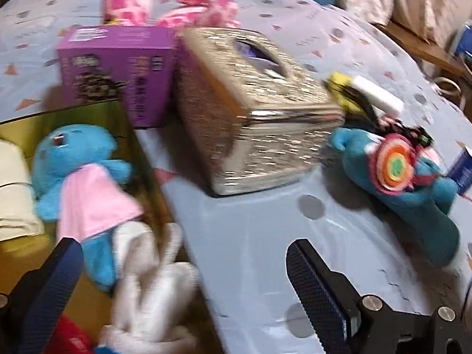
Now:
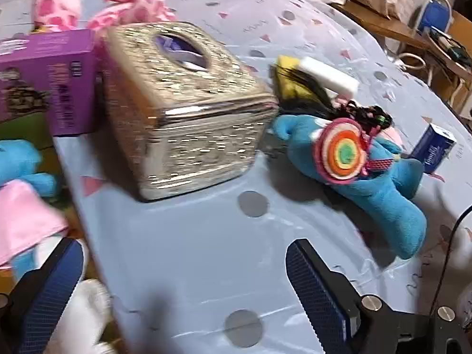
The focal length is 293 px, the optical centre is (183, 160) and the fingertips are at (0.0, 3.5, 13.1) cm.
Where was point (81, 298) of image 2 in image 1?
[169, 279]
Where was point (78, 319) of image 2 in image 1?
[163, 301]
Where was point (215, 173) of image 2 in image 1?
[280, 175]
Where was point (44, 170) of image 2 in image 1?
[120, 157]
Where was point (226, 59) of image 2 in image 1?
[300, 70]
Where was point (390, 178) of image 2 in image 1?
[431, 194]
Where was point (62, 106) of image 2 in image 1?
[136, 98]
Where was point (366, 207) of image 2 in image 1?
[408, 219]
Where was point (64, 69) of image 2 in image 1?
[145, 62]
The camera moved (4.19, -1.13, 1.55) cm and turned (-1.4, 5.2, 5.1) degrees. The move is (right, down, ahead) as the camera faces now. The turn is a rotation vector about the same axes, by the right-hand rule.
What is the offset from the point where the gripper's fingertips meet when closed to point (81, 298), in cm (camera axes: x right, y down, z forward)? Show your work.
In image 1: (169, 279)
Lens distortion: too large to triangulate
Depth ≈ 14.7 cm
Right of the camera ≈ -5.8 cm
Down from the camera ≈ 7.9 cm
From the fingertips = (right, down, depth) − fingertips = (-5.8, 7.9, 14.7) − (0.0, 3.5, 13.1) = (-5.8, 4.4, 1.6) cm
If I closed now, would that point be between the fingertips? no
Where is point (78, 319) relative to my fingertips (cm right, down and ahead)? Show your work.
In image 1: (163, 301)
Lens distortion: too large to triangulate
Depth ≈ 14.0 cm
Right of the camera ≈ -5.9 cm
Down from the camera ≈ 9.0 cm
From the fingertips = (right, down, depth) − fingertips = (-5.9, 9.0, 14.0) − (0.0, 3.5, 13.1) = (-5.9, 5.5, 0.9) cm
If I closed now, would that point be between the fingertips? no
